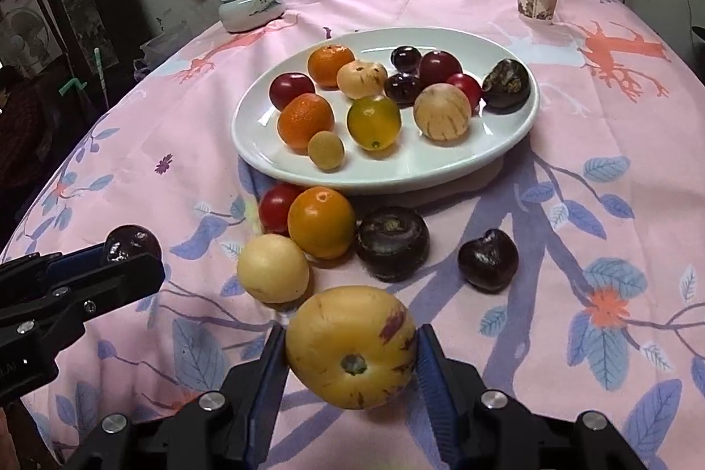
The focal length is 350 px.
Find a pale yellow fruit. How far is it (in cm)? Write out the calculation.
Pixel: (274, 268)
Opposite edges: (261, 235), (285, 305)
Span in the image = √((285 − 261)² + (305 − 235)²) = 74 px
Actual span ≈ 3.9 cm
Depth = focal length × actual span / span in the image = 350 × 3.9 / 74 = 18.4 cm
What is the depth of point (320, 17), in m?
0.494
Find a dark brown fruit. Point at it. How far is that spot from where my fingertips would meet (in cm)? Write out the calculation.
Where the fingertips would meet: pixel (357, 343), depth ≈ 12.9 cm
Dark brown fruit: pixel (392, 241), depth ≈ 18.3 cm
Forward = object depth − fingertip depth = 18.3 − 12.9 = 5.4 cm
Right of the fingertips ≈ 1.9 cm
Down from the fingertips ≈ -4.0 cm
Straight-line distance = √(forward² + right² + down²) = √(5.4² + 1.9² + (-4.0)²) = 7.0 cm
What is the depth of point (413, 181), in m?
0.188
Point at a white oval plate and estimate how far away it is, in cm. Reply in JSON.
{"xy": [450, 167], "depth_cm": 18.5}
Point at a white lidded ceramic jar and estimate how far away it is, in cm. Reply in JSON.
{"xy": [250, 5], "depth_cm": 51.8}
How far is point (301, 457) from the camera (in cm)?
13.9
